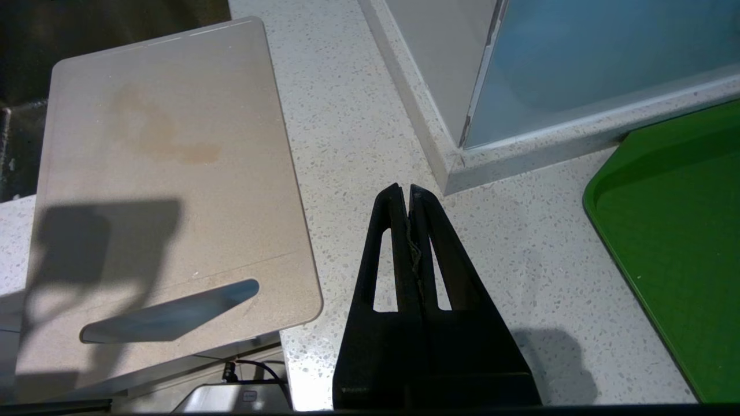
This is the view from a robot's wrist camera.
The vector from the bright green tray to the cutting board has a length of fifty-one centimetres.
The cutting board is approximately twenty-seven centimetres in width.
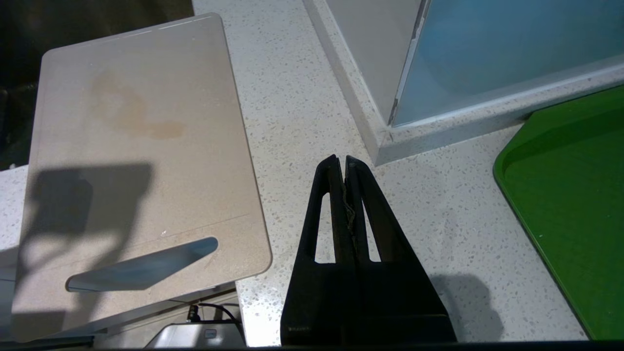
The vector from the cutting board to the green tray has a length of fifty-one centimetres.
